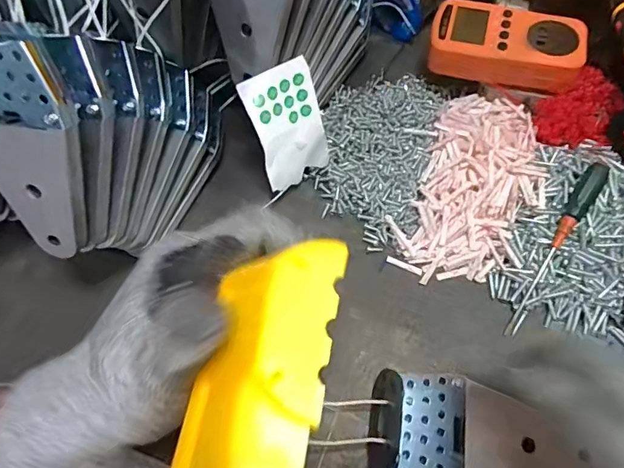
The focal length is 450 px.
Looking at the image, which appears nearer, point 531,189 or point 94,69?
point 94,69

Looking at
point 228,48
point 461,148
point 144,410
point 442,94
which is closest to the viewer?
point 144,410

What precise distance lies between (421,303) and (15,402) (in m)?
0.250

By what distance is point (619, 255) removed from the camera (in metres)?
0.321

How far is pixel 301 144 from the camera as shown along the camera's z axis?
363 millimetres

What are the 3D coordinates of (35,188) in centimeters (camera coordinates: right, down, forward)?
(-15.9, -2.8, 27.7)

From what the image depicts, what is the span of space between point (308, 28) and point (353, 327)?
228 mm

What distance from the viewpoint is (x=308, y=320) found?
0.147 m

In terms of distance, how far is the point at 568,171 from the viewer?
1.124ft

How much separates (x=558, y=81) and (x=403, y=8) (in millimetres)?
161

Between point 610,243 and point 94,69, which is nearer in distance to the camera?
point 94,69

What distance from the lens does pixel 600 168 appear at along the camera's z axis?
0.317 meters

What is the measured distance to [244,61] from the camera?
1.062 ft

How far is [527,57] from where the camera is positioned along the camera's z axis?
13.69 inches

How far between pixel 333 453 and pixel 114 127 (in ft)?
0.823

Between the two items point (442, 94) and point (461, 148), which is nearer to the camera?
point (461, 148)

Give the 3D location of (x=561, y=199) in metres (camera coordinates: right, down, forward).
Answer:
(0.199, -0.028, 0.337)

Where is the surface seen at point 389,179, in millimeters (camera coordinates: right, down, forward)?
(67, -47, 373)

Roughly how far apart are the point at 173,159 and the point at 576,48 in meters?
0.338

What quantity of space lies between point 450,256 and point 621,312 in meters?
0.130

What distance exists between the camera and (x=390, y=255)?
1.169ft

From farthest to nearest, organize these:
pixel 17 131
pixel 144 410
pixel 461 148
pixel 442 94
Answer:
pixel 442 94 > pixel 461 148 > pixel 17 131 > pixel 144 410

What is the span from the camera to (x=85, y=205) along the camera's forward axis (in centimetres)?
28.9
